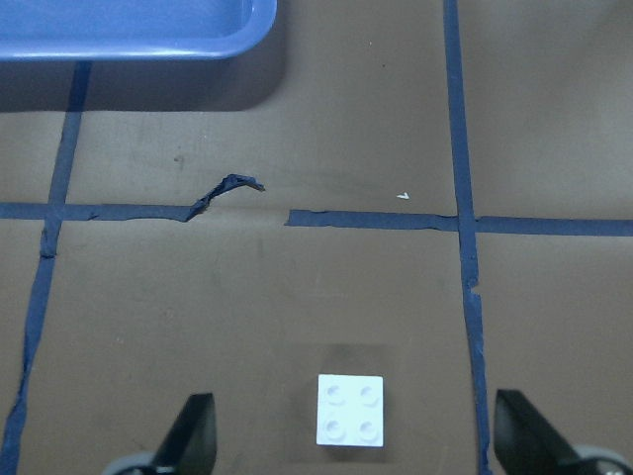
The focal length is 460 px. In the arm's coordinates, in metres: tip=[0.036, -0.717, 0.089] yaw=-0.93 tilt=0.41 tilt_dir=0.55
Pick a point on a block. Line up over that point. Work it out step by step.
Block: at (350, 400)
Where the gripper would land: (340, 401)
Gap right in the picture ≈ 0.005 m
Gap up in the picture ≈ 0.000 m
Picture right, in the arm's axes = (cos(yaw), sin(yaw)) = (cos(-0.93), sin(-0.93)) = (0.598, -0.802)
Picture up, in the arm's axes = (-sin(yaw), cos(yaw)) = (0.802, 0.598)
Move = gap right * picture right + gap up * picture up = 0.005 * (0.598, -0.802) + 0.000 * (0.802, 0.598) = (0.003, -0.004) m
Goal = tip + move = (0.036, -0.717) + (0.003, -0.004) = (0.039, -0.721) m
Distance to move = sqrt(0.003^2 + (-0.004)^2) = 0.005 m
Already lined up (within 0.02 m)? 0.005 < 0.02, so yes
